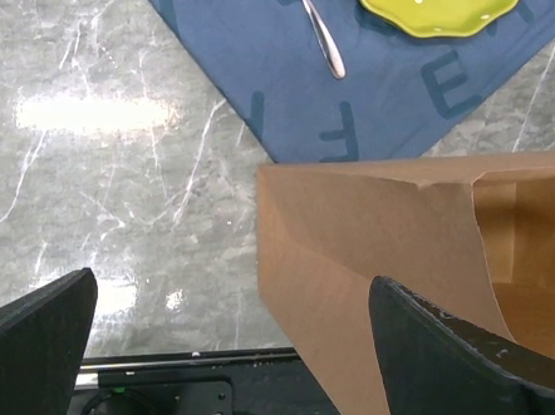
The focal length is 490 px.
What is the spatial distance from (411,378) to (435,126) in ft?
1.301

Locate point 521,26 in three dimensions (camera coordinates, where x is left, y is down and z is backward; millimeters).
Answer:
(-233, -173, -487)

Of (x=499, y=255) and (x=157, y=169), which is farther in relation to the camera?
(x=499, y=255)

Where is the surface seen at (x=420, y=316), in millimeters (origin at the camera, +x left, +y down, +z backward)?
(-31, 24, -108)

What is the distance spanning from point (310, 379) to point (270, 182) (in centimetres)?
20.3

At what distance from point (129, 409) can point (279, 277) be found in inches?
6.81

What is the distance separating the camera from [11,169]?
40.2cm

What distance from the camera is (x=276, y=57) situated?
1.428 ft

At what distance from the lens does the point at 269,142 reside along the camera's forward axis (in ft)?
1.430

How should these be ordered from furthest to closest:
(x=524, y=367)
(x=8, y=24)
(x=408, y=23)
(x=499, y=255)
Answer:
(x=499, y=255) → (x=408, y=23) → (x=8, y=24) → (x=524, y=367)

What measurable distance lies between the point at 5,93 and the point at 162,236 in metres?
0.176

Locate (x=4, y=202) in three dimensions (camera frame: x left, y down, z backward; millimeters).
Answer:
(231, -4, -401)

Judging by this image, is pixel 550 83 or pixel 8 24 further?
pixel 550 83

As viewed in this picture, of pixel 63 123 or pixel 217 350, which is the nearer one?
pixel 63 123

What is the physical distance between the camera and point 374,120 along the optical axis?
1.504ft

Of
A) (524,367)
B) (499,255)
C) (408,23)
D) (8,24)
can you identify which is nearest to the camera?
(524,367)

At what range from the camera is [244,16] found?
0.428m

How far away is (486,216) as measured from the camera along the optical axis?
489 millimetres

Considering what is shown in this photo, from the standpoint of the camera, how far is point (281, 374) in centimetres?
45.5

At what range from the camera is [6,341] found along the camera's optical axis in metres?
0.092

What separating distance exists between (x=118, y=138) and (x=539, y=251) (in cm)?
39.2

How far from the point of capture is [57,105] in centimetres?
40.7

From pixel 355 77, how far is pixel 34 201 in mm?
303
